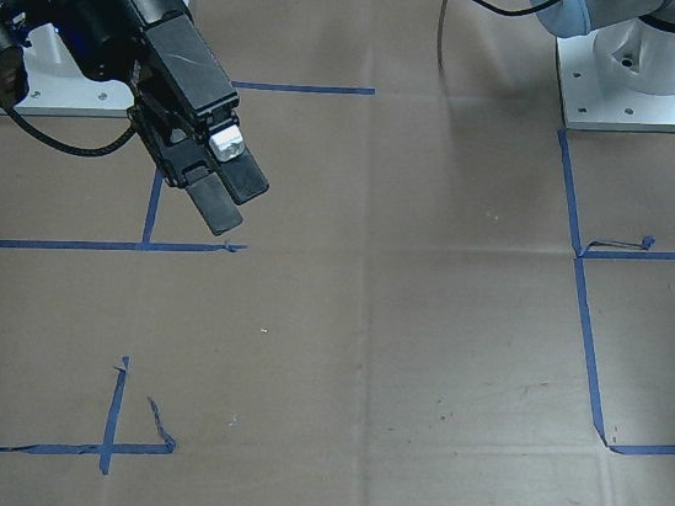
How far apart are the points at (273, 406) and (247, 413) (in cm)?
2.6
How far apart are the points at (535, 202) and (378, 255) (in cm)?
20.3
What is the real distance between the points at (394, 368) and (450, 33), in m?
0.495
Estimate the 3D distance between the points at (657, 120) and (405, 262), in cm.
38.5
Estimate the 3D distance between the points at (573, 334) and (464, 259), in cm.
15.1
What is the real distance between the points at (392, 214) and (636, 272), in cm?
28.8
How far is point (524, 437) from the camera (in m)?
0.867
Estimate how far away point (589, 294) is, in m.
0.953
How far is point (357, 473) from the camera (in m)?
0.839
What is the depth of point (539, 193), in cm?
103.0
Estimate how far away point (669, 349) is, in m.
0.927
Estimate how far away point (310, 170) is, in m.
1.025
